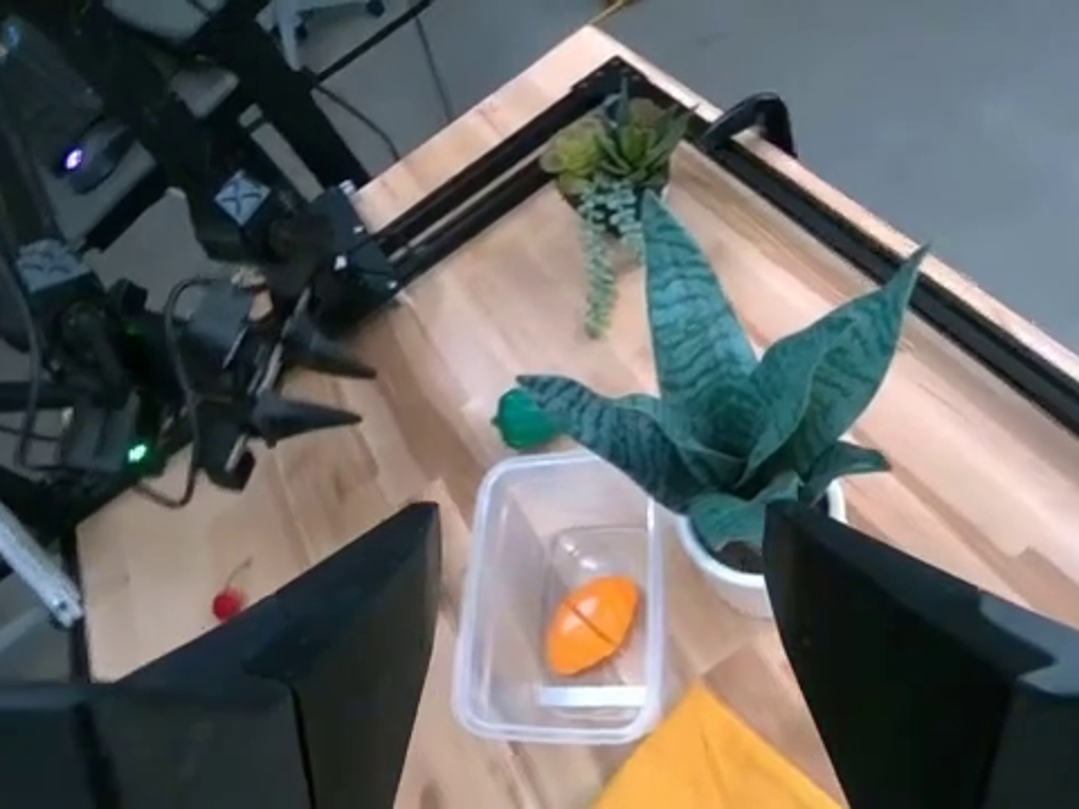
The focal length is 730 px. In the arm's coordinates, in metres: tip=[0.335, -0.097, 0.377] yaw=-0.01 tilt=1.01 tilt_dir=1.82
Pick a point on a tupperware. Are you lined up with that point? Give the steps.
Tupperware: pixel (563, 607)
Spot straight below the gripper: (819, 798)
Gap right in the image ~ -0.138 m
Gap up in the image ~ 0.115 m
Image right, in the arm's axes = (cos(yaw), sin(yaw)) = (cos(-0.01), sin(-0.01)) = (1.000, -0.010)
Image up, in the arm's axes = (-sin(yaw), cos(yaw)) = (0.010, 1.000)
Move = gap right * image right + gap up * image up = -0.138 * (1.000, -0.010) + 0.115 * (0.010, 1.000) = (-0.137, 0.116) m
New position = tip + move = (0.335, -0.097) + (-0.137, 0.116) = (0.198, 0.019) m
Length of the move = sqrt((-0.137)**2 + 0.116**2) = 0.180 m
Lined up (within 0.02 m)? 0.180 >= 0.02, so no
